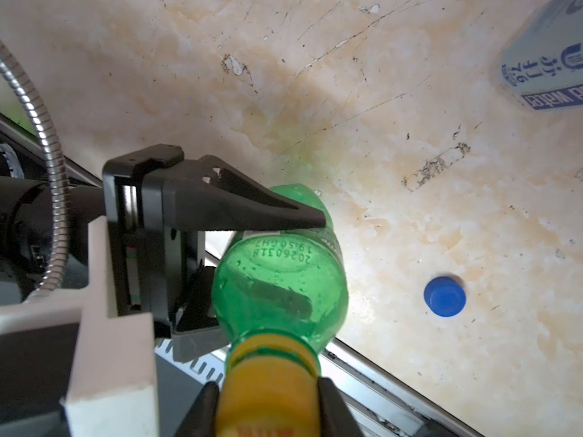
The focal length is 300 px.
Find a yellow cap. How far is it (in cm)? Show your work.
Pixel: (267, 417)
Edge pixels: (218, 402), (318, 402)
Size in pixels = 318 - 218 = 100 px
Real size ~ 2.7 cm
Distance = focal length * real size / size in pixels = 300 * 2.7 / 100 = 8.1 cm
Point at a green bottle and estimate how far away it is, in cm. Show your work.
Pixel: (279, 287)
Edge pixels: (223, 329), (340, 326)
Size in pixels = sqrt((340 - 223)**2 + (329 - 326)**2) = 117 px
Real size ~ 4.7 cm
Distance = focal length * real size / size in pixels = 300 * 4.7 / 117 = 12.1 cm
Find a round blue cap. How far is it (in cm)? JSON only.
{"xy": [445, 298], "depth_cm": 27.1}
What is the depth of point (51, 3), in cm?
27.3
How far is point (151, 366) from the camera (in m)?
0.079
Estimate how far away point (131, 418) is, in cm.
7.6
